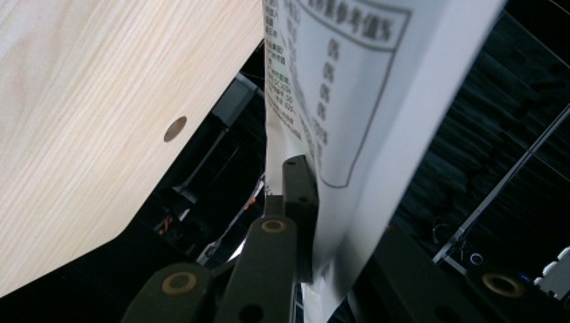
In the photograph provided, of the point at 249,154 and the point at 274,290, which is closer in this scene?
the point at 274,290

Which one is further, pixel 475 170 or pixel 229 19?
pixel 475 170

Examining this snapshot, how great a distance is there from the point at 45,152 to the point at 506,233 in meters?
1.976

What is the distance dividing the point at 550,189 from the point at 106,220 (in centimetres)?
197.7

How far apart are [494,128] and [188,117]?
1637mm

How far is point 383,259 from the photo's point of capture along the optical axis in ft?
0.200

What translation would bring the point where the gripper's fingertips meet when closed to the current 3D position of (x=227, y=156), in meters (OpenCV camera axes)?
(-0.270, -0.027, 1.237)

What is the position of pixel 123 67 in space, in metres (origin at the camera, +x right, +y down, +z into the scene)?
(-0.143, -0.083, 0.258)

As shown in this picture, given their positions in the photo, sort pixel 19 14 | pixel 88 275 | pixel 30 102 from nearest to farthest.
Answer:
pixel 19 14, pixel 30 102, pixel 88 275

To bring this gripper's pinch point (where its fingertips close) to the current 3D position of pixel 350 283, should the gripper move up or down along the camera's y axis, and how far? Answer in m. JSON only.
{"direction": "down", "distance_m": 0.022}

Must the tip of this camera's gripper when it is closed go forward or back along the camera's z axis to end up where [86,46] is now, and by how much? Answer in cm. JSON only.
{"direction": "forward", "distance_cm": 9.7}

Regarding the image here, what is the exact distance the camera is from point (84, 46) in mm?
208

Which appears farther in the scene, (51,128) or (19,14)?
(51,128)

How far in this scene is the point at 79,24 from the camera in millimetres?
194

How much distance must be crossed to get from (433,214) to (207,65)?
1611 millimetres

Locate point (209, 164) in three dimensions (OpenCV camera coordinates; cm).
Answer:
(-36.1, 1.7, 140.1)

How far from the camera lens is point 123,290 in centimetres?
130.3

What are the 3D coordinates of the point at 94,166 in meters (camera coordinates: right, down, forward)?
(-0.211, 0.005, 0.323)

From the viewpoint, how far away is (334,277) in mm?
76

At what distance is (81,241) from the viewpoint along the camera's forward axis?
0.425 meters

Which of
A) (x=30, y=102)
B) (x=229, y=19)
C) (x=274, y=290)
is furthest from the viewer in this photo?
(x=229, y=19)

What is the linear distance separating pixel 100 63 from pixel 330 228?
24.4 centimetres

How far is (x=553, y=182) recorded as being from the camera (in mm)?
1510

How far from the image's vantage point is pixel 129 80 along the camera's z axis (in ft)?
0.905

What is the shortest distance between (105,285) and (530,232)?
2.143 m

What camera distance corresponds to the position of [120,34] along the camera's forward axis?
0.229m

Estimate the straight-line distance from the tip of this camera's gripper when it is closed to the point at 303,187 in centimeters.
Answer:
2.5
